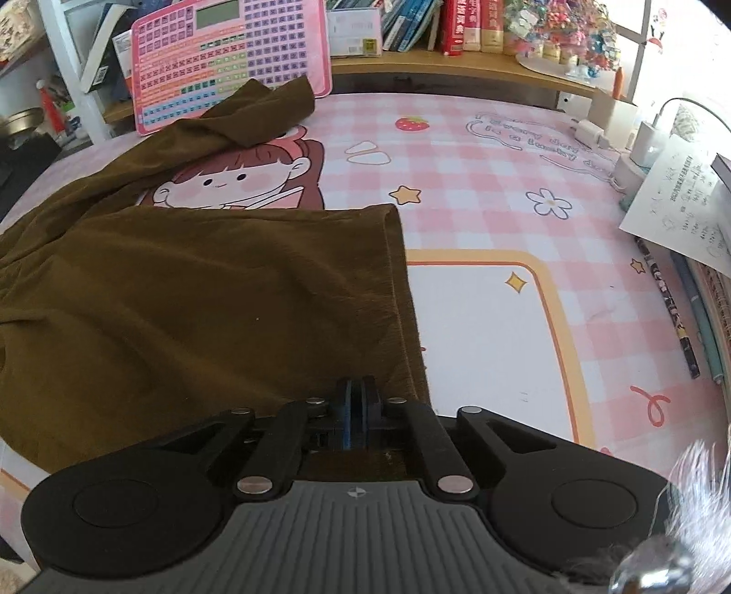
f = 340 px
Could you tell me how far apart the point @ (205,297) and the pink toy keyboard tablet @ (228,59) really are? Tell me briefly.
Around 39.8 cm, point to point.
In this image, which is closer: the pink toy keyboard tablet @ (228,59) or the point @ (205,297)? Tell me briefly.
Should be the point @ (205,297).
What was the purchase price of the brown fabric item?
The photo cannot show its price.
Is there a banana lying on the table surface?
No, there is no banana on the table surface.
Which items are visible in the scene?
Brown fabric, a pink toy with a keyboard, books, a pencil, paper, a patterned pink mat and a black gripper.
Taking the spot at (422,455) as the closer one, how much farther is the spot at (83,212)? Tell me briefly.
20.7 cm, approximately.
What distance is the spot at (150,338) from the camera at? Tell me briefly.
Roughly 16.3 cm from the viewpoint.
